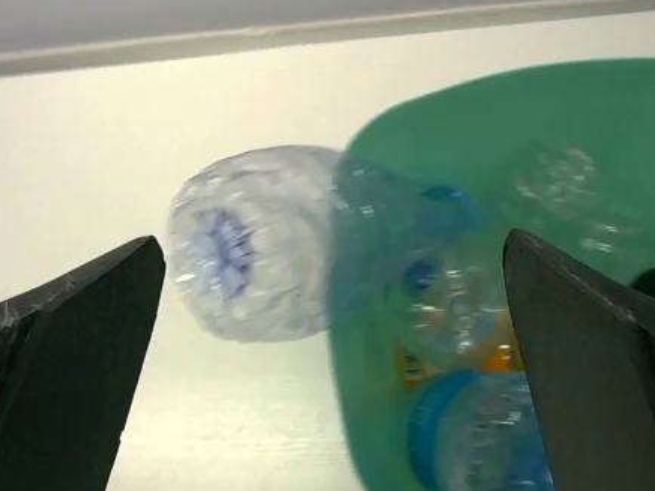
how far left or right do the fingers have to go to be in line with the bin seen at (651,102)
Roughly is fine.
right 0.16 m

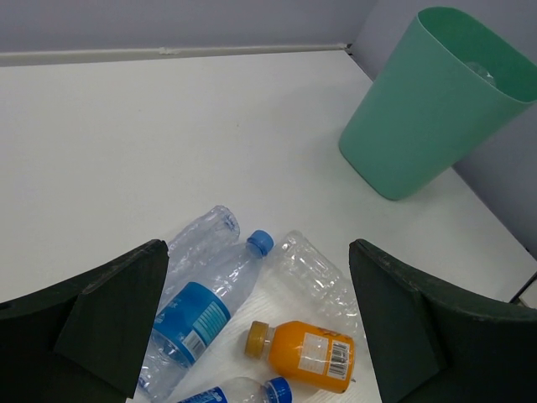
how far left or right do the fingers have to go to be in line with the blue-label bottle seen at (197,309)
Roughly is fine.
left 0.07 m

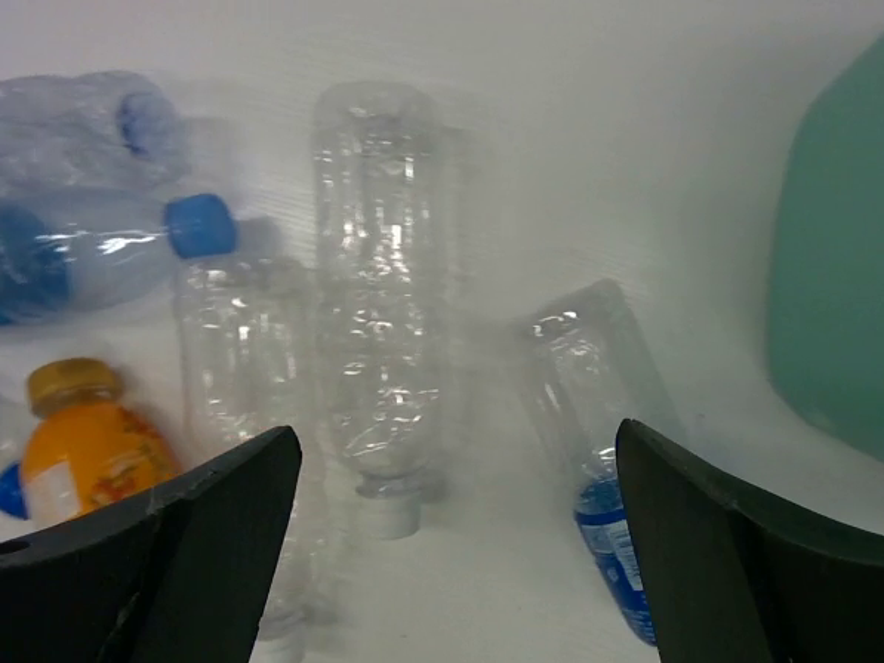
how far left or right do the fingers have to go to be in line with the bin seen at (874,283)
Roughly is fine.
right 0.18 m

